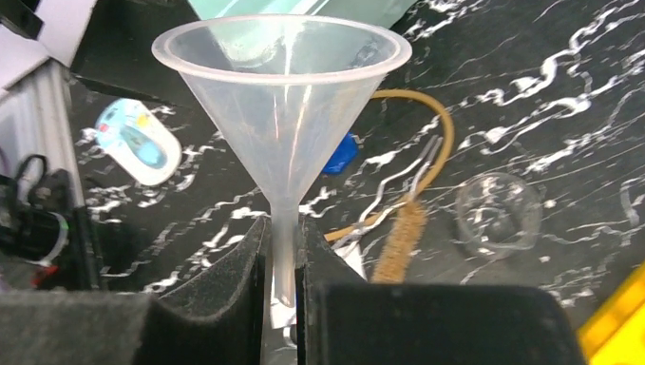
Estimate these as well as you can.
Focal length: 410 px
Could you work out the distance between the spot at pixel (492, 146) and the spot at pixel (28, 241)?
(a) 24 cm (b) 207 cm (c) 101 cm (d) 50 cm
d
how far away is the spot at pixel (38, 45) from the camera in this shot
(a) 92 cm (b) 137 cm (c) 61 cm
c
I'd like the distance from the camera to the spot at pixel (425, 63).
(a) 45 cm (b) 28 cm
a
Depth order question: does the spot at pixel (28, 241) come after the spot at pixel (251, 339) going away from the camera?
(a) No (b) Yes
b
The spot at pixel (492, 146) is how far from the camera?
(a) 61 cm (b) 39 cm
b
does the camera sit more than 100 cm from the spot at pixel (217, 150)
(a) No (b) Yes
a
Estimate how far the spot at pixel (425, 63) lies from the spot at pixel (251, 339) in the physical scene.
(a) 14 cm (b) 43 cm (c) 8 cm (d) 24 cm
b
